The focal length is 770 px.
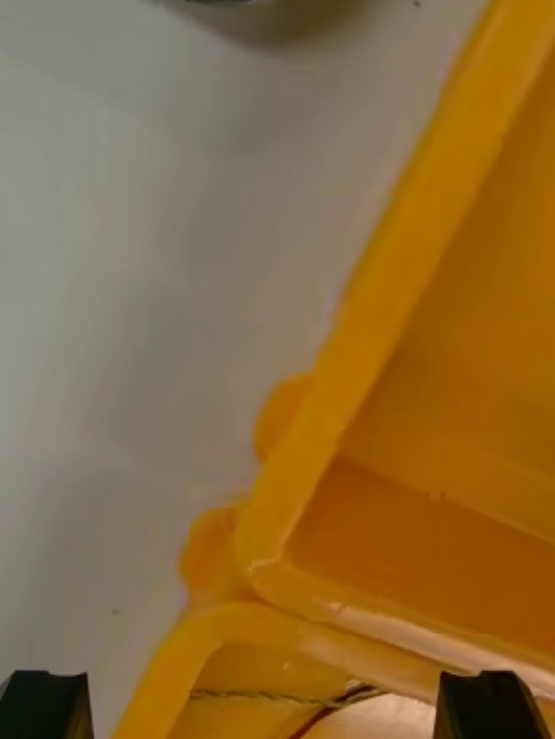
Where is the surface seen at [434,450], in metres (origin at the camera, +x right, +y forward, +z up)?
(0.057, 0.284, -0.029)

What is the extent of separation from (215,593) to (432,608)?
65mm

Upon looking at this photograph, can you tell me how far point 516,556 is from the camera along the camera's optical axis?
0.925 ft

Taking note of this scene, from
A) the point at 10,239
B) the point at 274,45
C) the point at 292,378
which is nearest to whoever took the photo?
the point at 274,45

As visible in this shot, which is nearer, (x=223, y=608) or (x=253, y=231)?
(x=223, y=608)

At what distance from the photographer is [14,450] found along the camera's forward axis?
28.0cm

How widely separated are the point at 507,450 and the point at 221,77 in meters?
0.17

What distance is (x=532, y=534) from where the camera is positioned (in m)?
0.30

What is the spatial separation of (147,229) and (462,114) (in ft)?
0.38

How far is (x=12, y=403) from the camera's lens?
0.27 metres

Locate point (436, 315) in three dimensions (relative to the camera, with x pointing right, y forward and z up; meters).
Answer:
(0.054, 0.263, 0.019)

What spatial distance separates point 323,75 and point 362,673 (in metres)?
0.18

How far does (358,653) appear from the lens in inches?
9.36

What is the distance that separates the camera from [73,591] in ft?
1.01

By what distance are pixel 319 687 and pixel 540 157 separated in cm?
22.6

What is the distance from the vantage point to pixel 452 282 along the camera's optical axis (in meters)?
0.26

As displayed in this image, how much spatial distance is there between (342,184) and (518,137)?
57mm

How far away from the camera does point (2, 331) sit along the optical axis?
10.32 inches

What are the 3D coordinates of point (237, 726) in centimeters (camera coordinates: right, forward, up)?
(-1.7, 33.5, -15.1)

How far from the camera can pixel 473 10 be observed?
0.23 m

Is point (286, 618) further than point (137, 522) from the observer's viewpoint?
No

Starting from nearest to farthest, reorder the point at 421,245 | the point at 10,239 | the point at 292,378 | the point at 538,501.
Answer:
1. the point at 421,245
2. the point at 10,239
3. the point at 292,378
4. the point at 538,501
